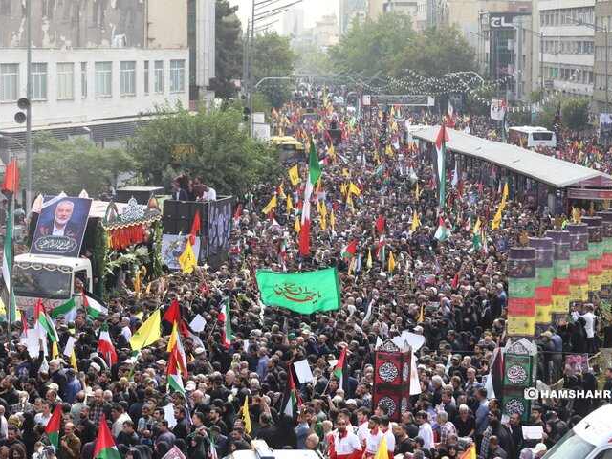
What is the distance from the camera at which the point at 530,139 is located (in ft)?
245

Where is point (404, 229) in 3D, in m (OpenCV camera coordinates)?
(2.47, -0.01, 37.74)

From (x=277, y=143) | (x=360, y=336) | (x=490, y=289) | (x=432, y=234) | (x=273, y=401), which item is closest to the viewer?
(x=273, y=401)

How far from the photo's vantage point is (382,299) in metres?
24.6

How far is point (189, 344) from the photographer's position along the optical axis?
780 inches

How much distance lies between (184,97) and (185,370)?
184ft

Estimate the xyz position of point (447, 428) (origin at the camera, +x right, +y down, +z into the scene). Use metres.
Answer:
(1.42, 2.01, 15.26)

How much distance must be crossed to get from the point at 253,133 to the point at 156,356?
131 feet

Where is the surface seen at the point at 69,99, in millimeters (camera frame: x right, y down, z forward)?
(-9387, -5139, 60086)

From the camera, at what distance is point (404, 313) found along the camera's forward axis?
2379cm

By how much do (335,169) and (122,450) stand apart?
41.7 metres

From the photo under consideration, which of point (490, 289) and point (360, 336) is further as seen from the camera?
point (490, 289)

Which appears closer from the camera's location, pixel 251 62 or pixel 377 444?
pixel 377 444

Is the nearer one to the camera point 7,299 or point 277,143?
point 7,299

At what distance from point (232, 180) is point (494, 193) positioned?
12.6 meters

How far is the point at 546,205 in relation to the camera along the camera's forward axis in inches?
1803

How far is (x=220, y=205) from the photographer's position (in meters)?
34.1

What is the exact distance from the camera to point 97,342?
20.2m

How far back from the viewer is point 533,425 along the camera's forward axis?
15447 mm

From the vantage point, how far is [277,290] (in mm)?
22126

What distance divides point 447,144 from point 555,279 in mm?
37127

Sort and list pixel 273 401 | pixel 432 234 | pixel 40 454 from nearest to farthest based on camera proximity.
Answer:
pixel 40 454
pixel 273 401
pixel 432 234

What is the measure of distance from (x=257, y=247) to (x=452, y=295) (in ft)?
32.5
